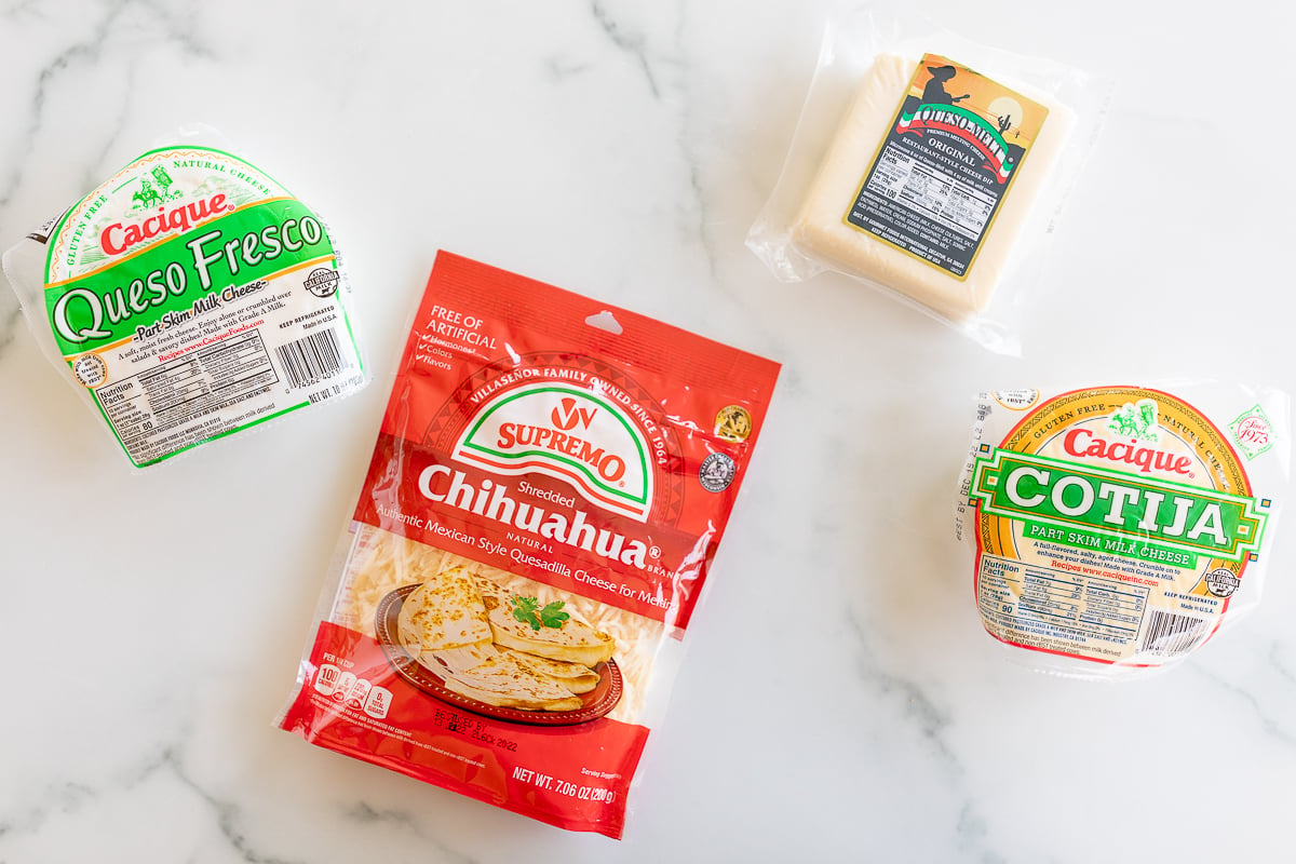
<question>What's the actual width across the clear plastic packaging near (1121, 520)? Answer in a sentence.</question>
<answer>The clear plastic packaging near (1121, 520) measures 140 millimeters across.</answer>
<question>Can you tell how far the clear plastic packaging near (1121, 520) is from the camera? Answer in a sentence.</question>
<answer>The clear plastic packaging near (1121, 520) appears at a camera distance of 454 millimeters.</answer>
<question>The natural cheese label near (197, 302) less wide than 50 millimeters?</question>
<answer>Nope.</answer>
